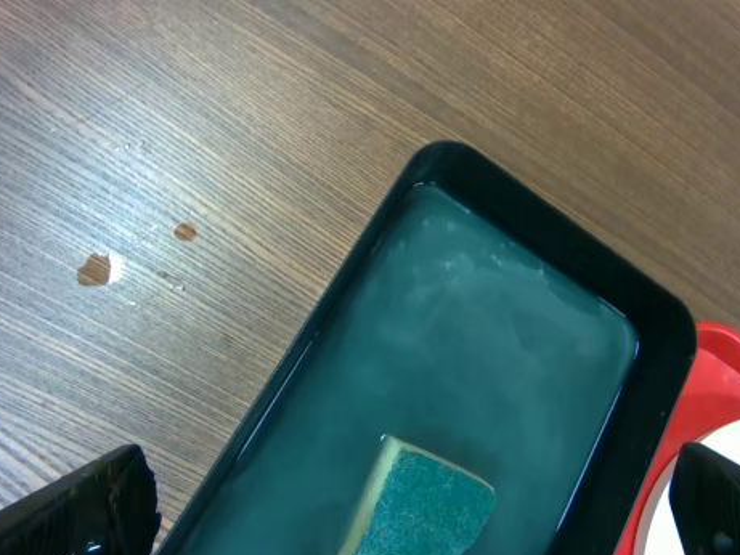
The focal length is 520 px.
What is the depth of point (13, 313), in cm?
23.1
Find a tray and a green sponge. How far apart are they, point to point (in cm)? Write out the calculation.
Tray: at (739, 387), depth ≈ 33.1 cm
Green sponge: at (424, 507), depth ≈ 24.0 cm
Difference in the image plane ≈ 20.7 cm
Depth difference = 33.1 - 24.0 = 9.1 cm
Distance = √(difference in the image plane² + depth difference²) = √(20.7² + 9.1²) = 22.6 cm
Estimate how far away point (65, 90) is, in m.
0.251
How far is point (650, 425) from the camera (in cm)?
27.7
